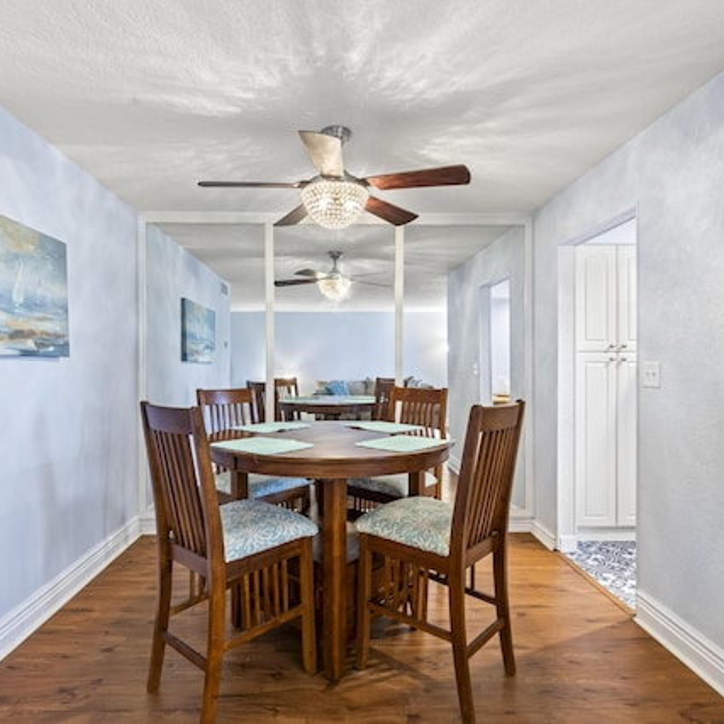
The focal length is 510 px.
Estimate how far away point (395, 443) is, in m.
2.164
